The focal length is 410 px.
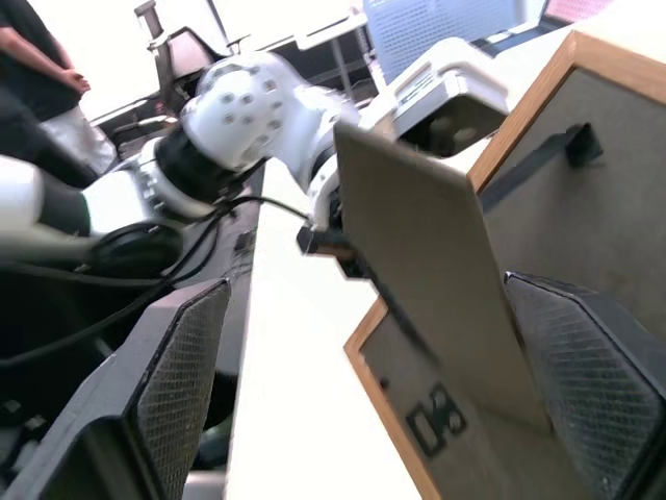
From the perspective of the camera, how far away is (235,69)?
0.246m

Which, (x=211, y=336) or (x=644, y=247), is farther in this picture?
(x=644, y=247)

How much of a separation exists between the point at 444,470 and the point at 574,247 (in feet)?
0.367

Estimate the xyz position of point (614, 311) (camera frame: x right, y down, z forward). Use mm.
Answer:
(51, 11, 72)

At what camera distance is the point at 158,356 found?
65 mm

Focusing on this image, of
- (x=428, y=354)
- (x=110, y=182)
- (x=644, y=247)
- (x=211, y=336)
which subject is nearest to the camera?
(x=211, y=336)

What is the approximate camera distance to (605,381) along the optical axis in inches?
2.64

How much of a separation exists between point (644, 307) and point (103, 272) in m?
0.332

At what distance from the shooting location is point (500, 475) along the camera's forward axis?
0.158 metres

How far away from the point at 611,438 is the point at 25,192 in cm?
32.5

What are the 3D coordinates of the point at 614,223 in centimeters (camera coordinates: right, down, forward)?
(9.9, -0.9, 14.0)

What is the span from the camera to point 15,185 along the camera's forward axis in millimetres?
265

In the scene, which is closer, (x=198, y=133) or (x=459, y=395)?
(x=459, y=395)

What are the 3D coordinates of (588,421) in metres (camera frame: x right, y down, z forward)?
(0.046, 0.030, 0.071)

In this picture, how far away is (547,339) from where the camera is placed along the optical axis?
8.5 cm

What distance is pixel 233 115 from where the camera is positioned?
0.249m

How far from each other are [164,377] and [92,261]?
0.945 feet

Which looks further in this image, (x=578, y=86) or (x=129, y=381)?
(x=578, y=86)

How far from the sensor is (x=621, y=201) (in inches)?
5.45

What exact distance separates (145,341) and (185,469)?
0.025 metres

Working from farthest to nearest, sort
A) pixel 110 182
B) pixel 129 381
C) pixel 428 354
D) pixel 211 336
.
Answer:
pixel 110 182 → pixel 428 354 → pixel 211 336 → pixel 129 381

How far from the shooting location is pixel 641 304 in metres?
0.133

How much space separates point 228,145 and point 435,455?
0.695ft
